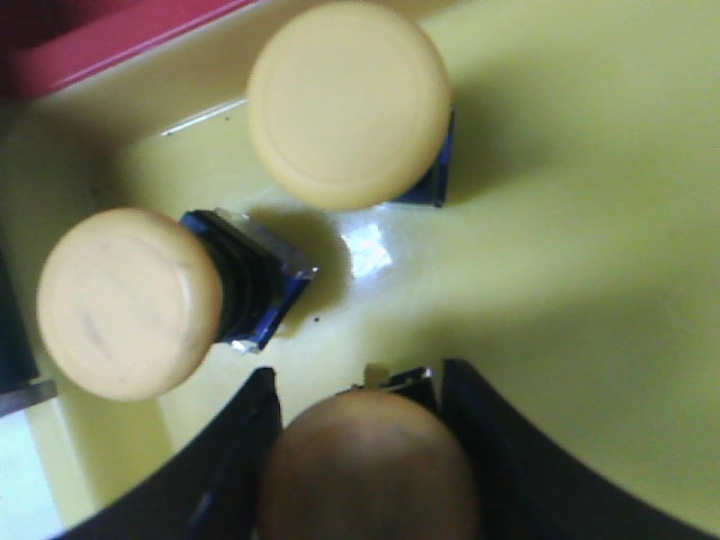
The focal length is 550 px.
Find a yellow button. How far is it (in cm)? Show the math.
Location: (349, 87)
Endpoints: (252, 136), (445, 72)
Size in the image = sqrt((445 - 252)^2 + (136 - 72)^2) = 203 px
True size: about 3.8 cm
Depth = focal length * true size / size in the image = 550 * 3.8 / 203 = 10.3 cm
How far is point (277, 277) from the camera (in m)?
0.157
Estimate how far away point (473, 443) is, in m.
0.090
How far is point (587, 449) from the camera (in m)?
0.168
